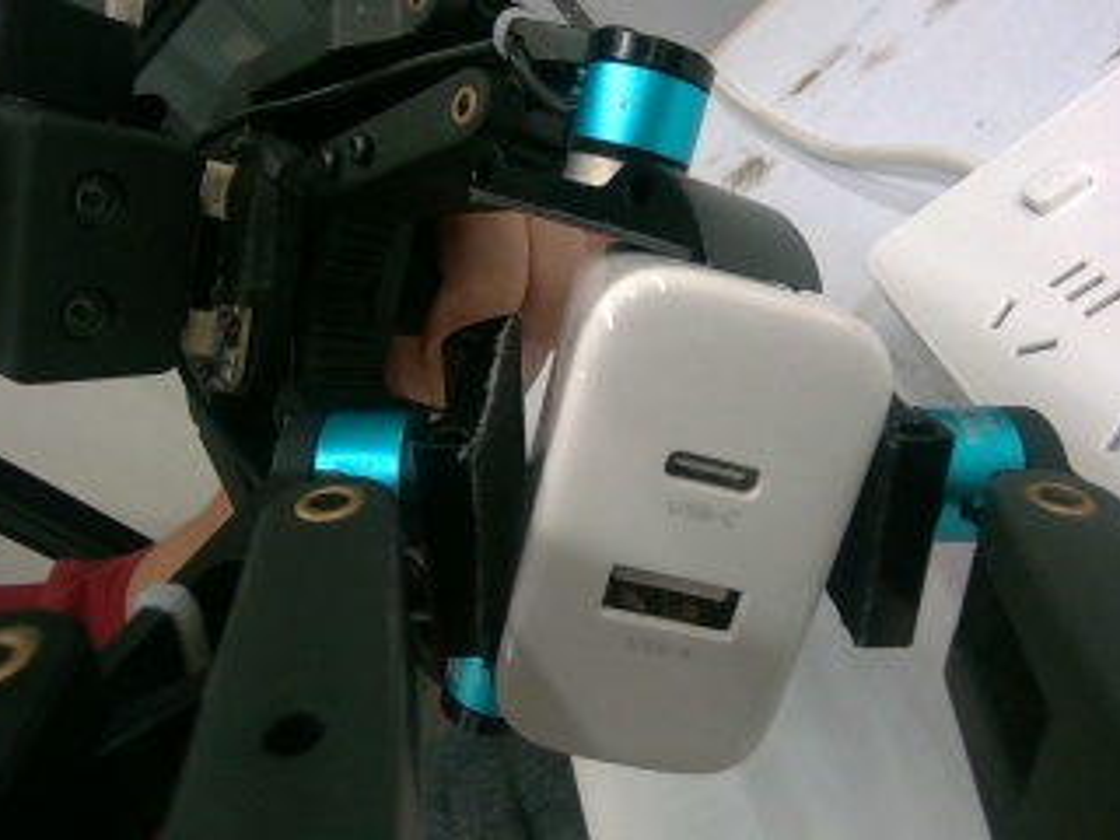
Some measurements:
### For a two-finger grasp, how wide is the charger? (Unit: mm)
33 millimeters

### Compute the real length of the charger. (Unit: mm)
56 millimeters

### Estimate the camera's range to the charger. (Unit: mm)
80 millimeters

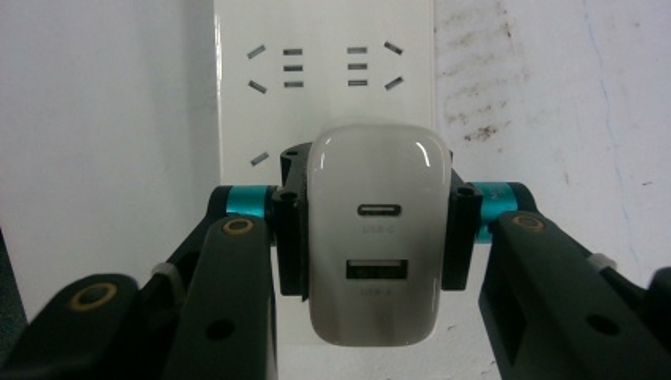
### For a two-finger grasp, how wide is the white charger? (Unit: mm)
34 millimeters

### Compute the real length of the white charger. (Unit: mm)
57 millimeters

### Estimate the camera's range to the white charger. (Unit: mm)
86 millimeters

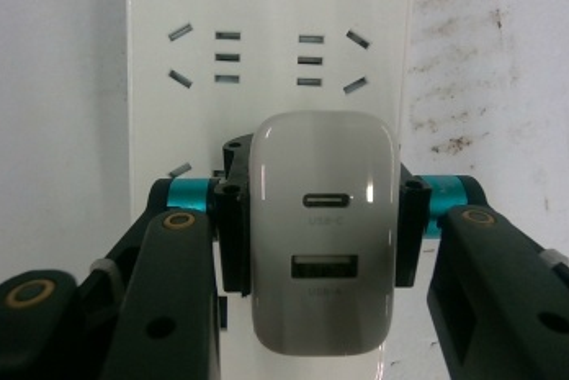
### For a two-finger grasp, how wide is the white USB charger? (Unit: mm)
32 millimeters

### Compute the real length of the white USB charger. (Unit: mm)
55 millimeters

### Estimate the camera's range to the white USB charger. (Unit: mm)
78 millimeters

